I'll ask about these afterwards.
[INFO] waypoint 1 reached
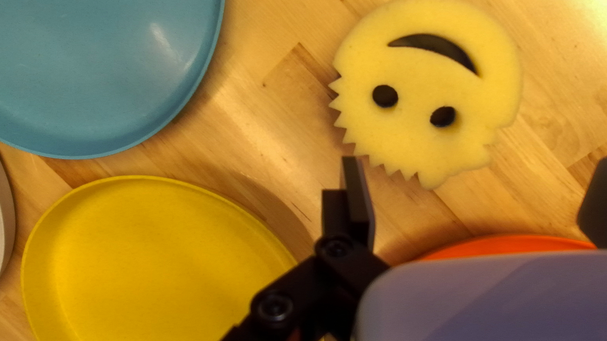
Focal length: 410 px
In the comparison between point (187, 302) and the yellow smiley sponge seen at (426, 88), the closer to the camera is the yellow smiley sponge seen at (426, 88).
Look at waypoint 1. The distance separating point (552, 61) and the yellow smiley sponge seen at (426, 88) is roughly 8.4 cm.
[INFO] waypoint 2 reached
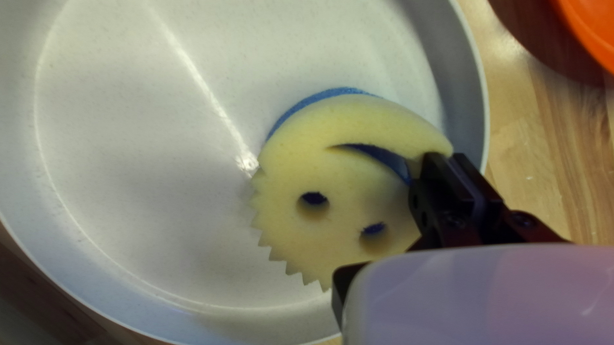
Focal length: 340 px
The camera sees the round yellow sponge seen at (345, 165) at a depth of 15.3 cm.
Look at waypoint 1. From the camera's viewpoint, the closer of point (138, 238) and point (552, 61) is point (552, 61).
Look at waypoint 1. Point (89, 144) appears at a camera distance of 29.3 cm.
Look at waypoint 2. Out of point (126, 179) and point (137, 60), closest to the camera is point (137, 60).
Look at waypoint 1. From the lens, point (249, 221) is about 30.0 cm away.
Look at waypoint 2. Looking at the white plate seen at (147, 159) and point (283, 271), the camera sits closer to the white plate seen at (147, 159).
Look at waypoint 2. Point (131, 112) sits 17.6 cm from the camera.
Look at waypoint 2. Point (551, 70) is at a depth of 18.4 cm.
